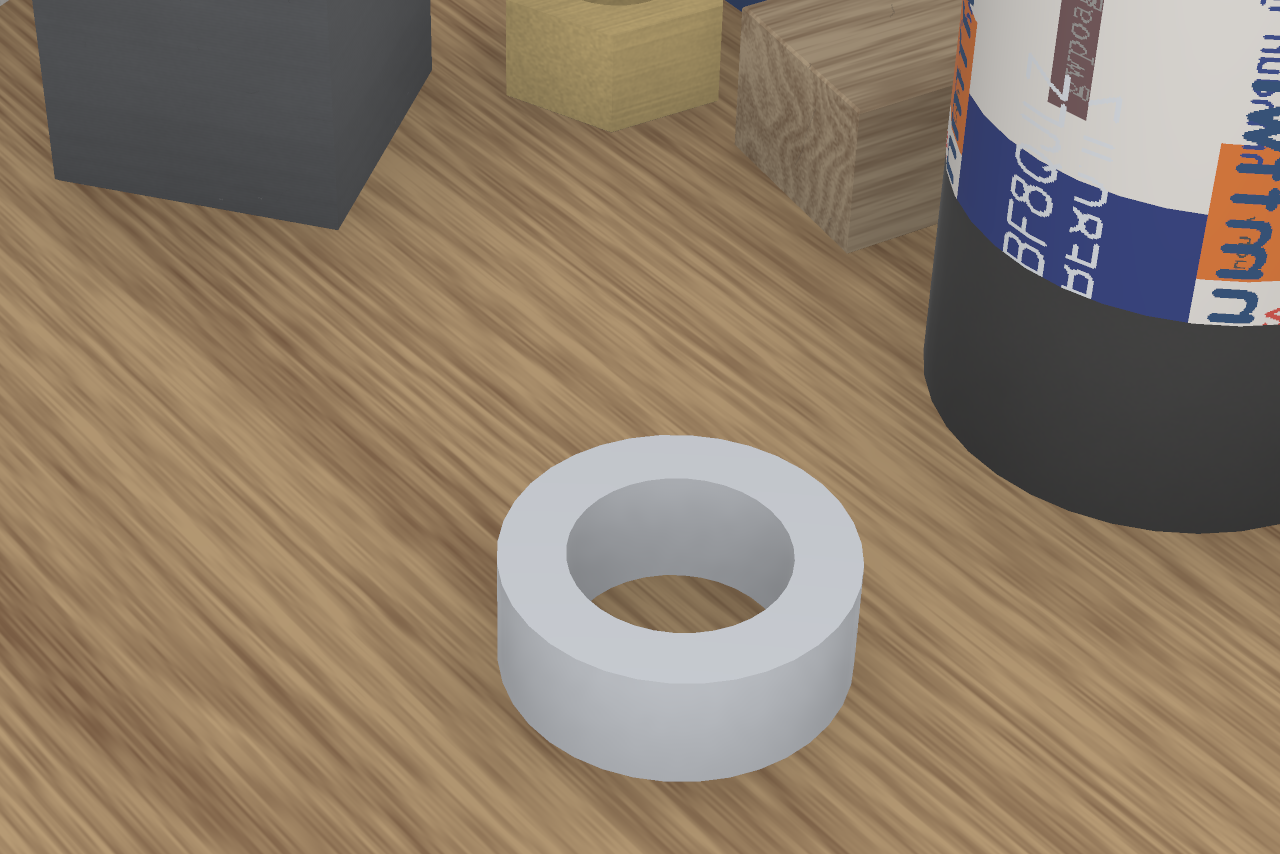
Q: how wide the roll of tape is? Give it in centimetres. Number only.
A: 5.0
Q: Work out how far the roll of tape is from the camera's viewpoint. Give it in centimetres. Number only.
A: 38.6
